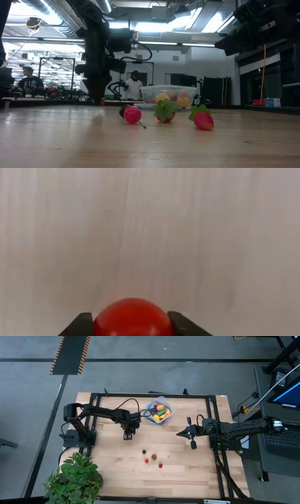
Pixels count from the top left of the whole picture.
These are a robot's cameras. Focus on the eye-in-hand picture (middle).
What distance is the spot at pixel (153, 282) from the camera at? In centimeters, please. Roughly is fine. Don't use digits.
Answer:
eleven centimetres
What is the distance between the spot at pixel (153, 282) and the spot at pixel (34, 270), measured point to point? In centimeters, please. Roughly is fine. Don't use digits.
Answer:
four centimetres
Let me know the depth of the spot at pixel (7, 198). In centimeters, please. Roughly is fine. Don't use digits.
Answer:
ten centimetres
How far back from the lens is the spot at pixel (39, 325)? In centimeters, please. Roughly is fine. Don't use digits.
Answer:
eleven centimetres
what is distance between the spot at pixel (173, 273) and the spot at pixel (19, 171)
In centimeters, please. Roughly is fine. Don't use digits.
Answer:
seven centimetres
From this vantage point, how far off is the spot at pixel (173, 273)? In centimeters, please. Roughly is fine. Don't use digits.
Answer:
eleven centimetres
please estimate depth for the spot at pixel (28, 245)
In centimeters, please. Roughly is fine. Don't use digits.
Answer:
ten centimetres
